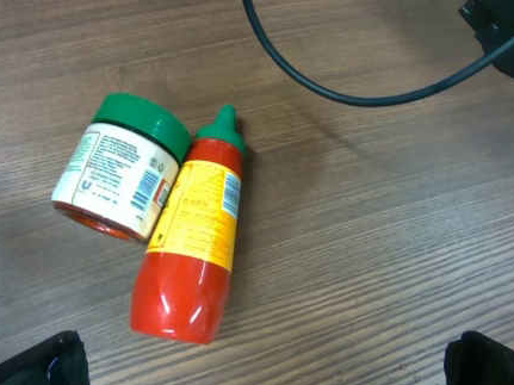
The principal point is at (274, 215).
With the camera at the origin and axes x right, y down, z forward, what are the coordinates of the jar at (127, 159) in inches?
(-3.5, -1.4, 9.4)
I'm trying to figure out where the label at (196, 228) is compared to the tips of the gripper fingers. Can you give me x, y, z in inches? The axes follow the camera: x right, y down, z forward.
(-1.9, -1.0, 6.0)
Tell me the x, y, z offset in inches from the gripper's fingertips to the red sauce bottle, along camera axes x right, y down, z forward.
(-2.2, 0.5, 5.5)
